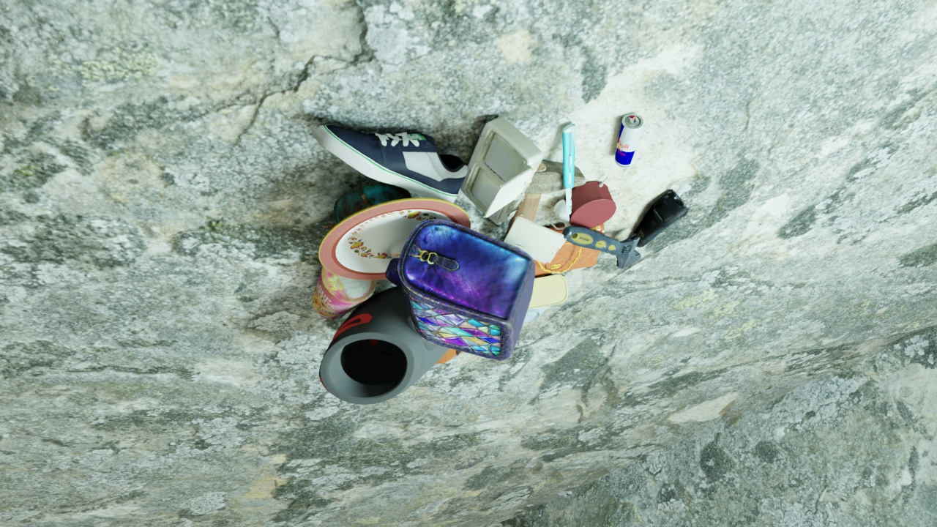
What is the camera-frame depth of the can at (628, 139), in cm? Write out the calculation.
Edge pixels: (633, 113), (623, 166)
Real size across the view ~ 8.5 cm
Apparent size = sqrt((633 - 623)**2 + (166 - 113)**2) = 54 px
Focal length ~ 670 px
Distance from the camera = focal length * real size / apparent size = 670 * 8.5 / 54 = 105.5 cm
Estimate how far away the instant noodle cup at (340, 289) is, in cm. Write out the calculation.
Edge pixels: (318, 278), (373, 292)
Real size across the view ~ 9.9 cm
Apparent size = sqrt((373 - 318)**2 + (292 - 278)**2) = 57 px
Distance from the camera = focal length * real size / apparent size = 670 * 9.9 / 57 = 116.4 cm
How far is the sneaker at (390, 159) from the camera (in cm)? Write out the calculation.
Edge pixels: (317, 127), (463, 181)
Real size across the view ~ 21.5 cm
Apparent size = sqrt((463 - 317)**2 + (181 - 127)**2) = 156 px
Distance from the camera = focal length * real size / apparent size = 670 * 21.5 / 156 = 92.3 cm
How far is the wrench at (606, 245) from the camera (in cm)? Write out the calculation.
Edge pixels: (567, 240), (640, 254)
Real size across the view ~ 13.7 cm
Apparent size = sqrt((640 - 567)**2 + (254 - 240)**2) = 74 px
Distance from the camera = focal length * real size / apparent size = 670 * 13.7 / 74 = 124.0 cm
